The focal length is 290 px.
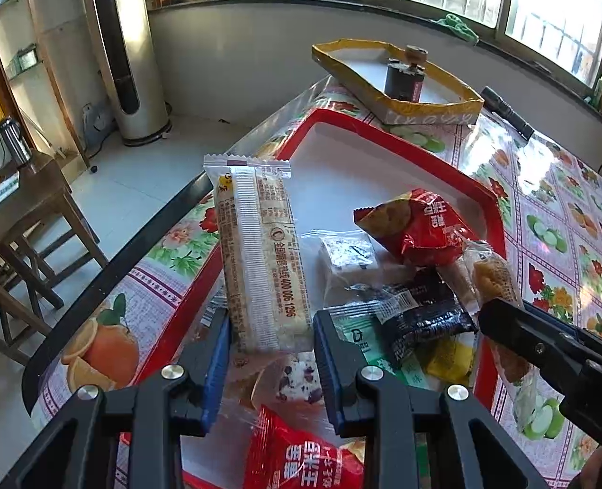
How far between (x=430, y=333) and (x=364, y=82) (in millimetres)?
325

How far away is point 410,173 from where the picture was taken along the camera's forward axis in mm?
258

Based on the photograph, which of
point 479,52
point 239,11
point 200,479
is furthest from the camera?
point 239,11

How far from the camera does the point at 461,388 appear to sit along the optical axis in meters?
0.068

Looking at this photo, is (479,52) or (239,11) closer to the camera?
(479,52)

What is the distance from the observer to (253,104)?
1599 mm

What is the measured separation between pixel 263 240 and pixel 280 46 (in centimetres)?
151.6

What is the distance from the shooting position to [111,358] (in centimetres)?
14.9

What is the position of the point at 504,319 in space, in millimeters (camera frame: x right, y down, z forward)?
(94, 34, 107)

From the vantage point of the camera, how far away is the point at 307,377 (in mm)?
147

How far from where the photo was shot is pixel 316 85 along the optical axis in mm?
493

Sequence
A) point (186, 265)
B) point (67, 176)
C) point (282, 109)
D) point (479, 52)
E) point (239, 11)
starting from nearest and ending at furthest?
point (186, 265) → point (282, 109) → point (479, 52) → point (239, 11) → point (67, 176)

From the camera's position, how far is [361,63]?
491 millimetres

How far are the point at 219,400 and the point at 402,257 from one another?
151 mm

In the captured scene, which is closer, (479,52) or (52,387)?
(52,387)

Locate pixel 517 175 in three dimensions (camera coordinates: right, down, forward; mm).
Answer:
(355, -108, 369)

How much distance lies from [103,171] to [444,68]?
1971mm

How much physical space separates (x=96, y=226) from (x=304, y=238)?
146.8 cm

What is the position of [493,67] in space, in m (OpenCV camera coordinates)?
(0.860, -0.754, 0.888)

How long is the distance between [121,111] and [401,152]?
6.096 feet

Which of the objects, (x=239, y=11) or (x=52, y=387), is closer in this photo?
(x=52, y=387)

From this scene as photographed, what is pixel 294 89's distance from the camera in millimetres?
1423

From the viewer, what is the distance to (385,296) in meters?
0.179
